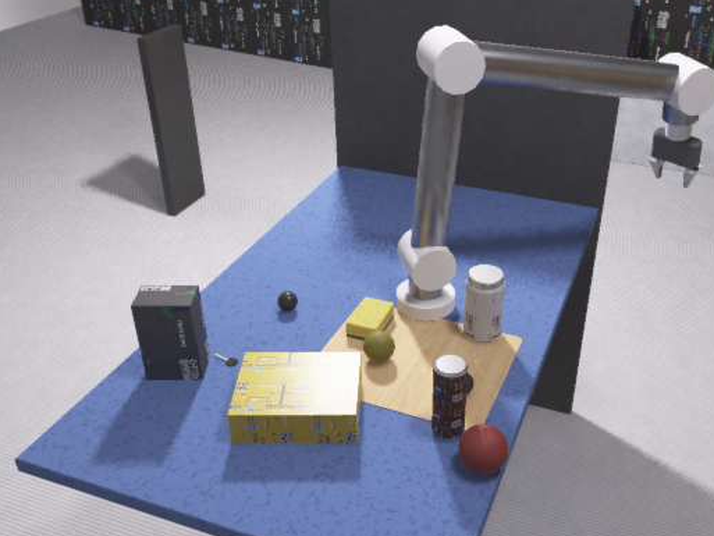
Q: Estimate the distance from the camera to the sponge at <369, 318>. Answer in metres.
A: around 1.46 meters
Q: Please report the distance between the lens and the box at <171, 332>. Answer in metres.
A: around 1.32 meters
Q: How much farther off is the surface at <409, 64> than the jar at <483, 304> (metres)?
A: around 0.53 meters
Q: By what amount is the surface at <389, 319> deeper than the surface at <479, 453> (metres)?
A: around 0.37 meters
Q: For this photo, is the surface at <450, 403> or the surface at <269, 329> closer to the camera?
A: the surface at <450, 403>
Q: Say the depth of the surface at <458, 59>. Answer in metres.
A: around 1.25 meters
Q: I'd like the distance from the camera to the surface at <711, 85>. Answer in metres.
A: around 1.35 meters
